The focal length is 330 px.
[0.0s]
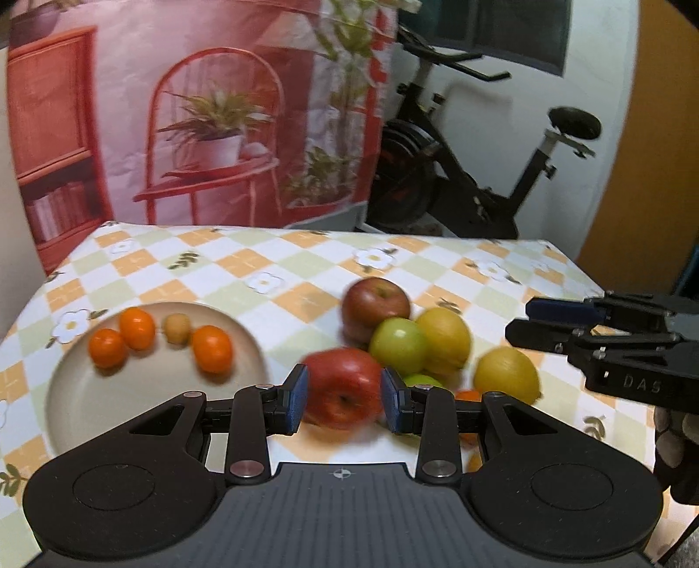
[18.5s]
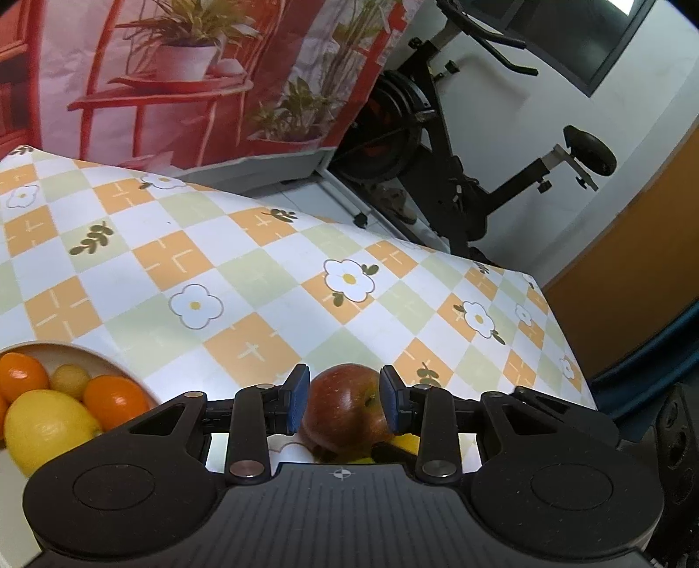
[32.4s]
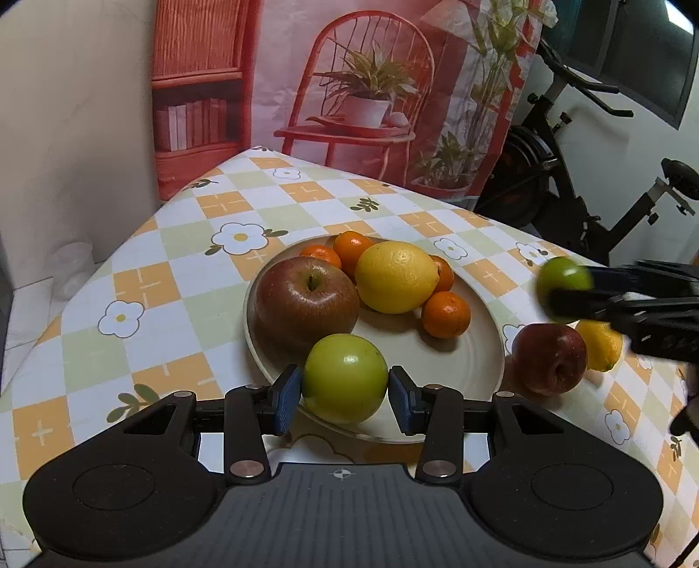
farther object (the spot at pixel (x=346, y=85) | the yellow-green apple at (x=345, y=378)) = the spot at pixel (x=346, y=85)
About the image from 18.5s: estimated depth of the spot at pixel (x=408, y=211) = 132.2 cm
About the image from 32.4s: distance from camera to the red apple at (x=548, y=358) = 18.5 cm
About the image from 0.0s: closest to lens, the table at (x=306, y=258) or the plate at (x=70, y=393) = the plate
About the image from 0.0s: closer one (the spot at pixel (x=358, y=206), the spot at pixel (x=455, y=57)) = the spot at pixel (x=455, y=57)
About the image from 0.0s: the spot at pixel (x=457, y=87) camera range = 115.7 cm
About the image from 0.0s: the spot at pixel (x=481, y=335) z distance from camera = 30.5 cm
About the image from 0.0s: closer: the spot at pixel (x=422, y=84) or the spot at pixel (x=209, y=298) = the spot at pixel (x=209, y=298)
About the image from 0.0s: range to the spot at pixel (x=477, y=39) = 107.2 cm
